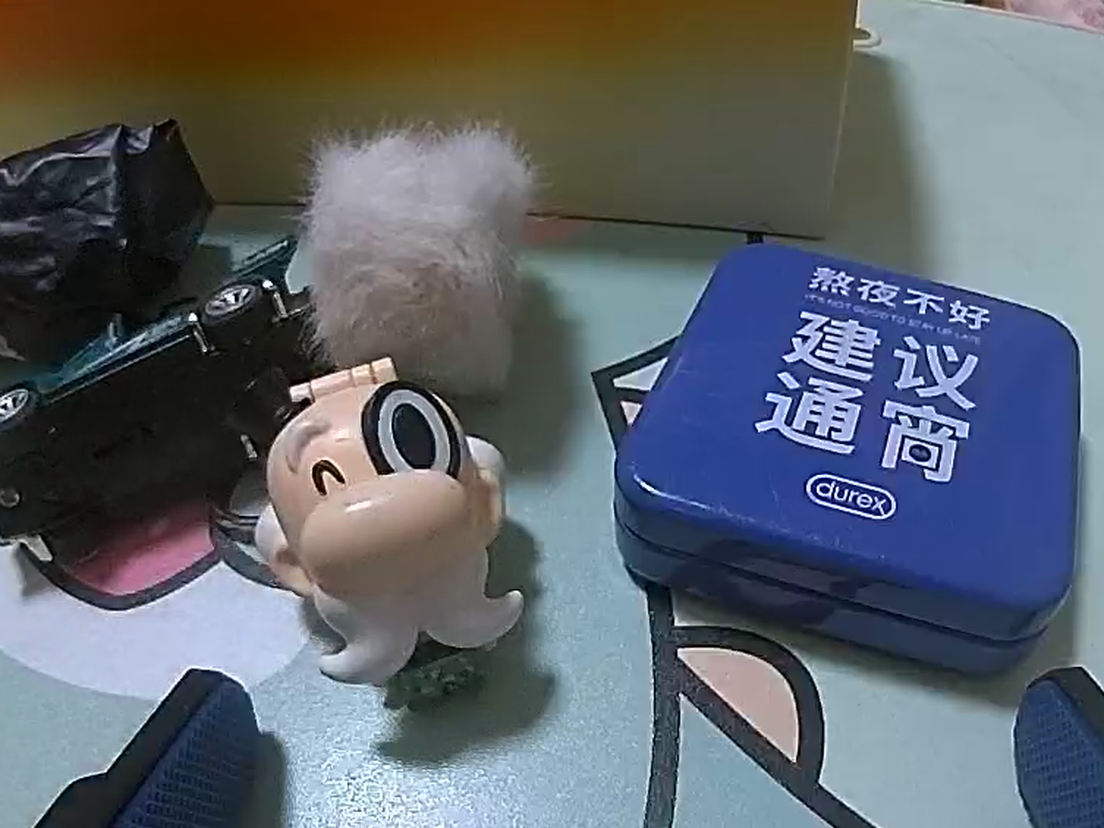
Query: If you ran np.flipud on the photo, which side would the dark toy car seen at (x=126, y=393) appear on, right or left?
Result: Left
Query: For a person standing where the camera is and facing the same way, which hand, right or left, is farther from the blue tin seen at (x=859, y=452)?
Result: Left
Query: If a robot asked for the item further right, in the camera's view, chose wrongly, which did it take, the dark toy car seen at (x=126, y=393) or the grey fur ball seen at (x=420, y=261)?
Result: The dark toy car
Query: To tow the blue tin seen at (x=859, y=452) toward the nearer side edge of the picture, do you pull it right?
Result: Yes
